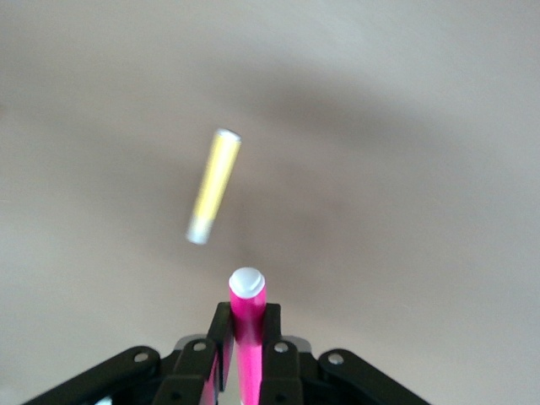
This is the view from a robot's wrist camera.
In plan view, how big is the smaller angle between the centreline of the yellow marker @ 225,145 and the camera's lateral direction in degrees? 69 degrees
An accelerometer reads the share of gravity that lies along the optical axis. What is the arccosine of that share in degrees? 26 degrees
